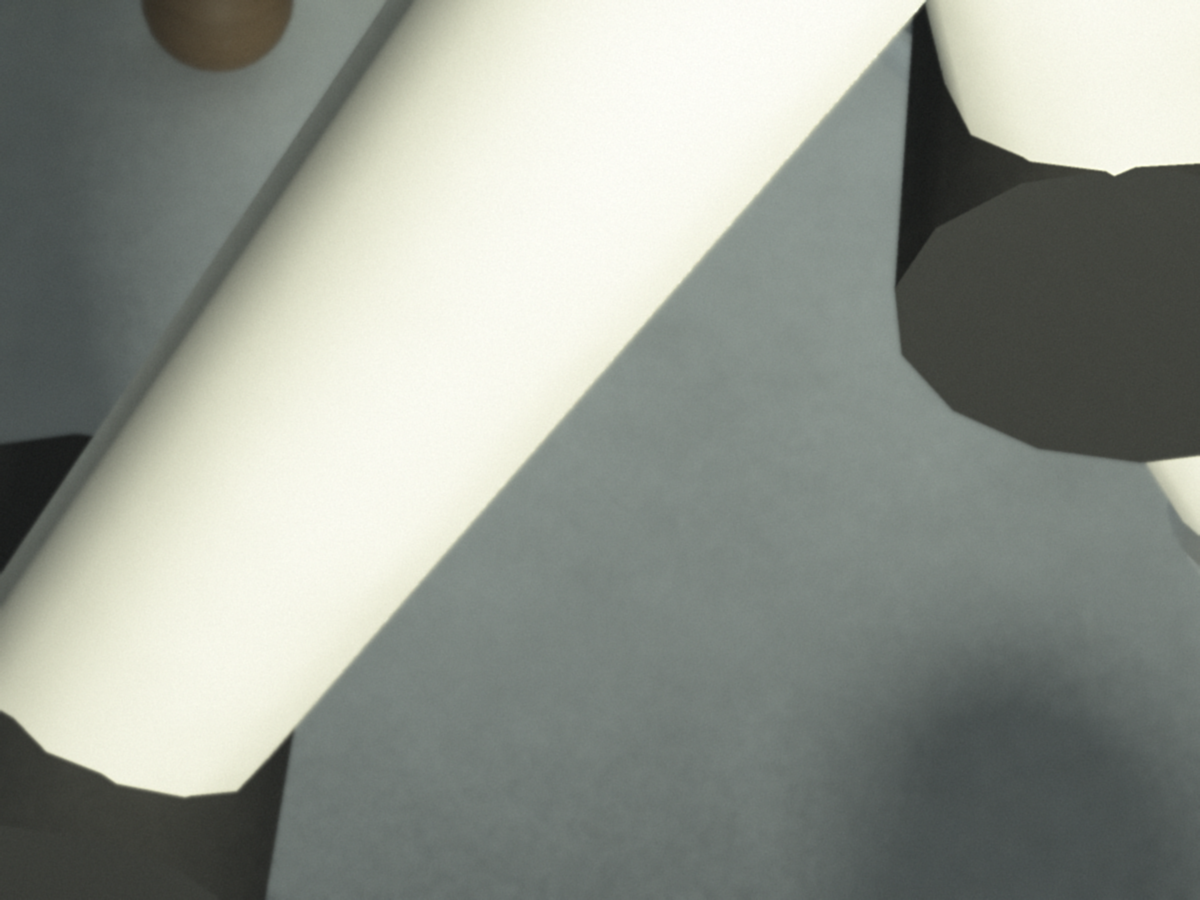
Question: Estimate the camera's range to the spot at (476, 443). I need it in inches.
Answer: approximately 20.1 inches

Question: From the camera's point of view, is the spot at (274, 15) more than 90 inches away?
Answer: no

Question: Work out whether the spot at (549, 285) or the spot at (51, 631) is the more distant one.
Answer: the spot at (51, 631)

Question: Okay, the spot at (312, 559) versus the spot at (527, 469): which one's closer to the camera?
Answer: the spot at (312, 559)

Question: I need the actual distance from the spot at (527, 469) to the spot at (549, 285), not the on-screen one. I need it in inches.
Answer: approximately 17.0 inches

Question: I'd like the distance from the camera to the spot at (172, 38). I need it in inches.
Answer: approximately 37.2 inches

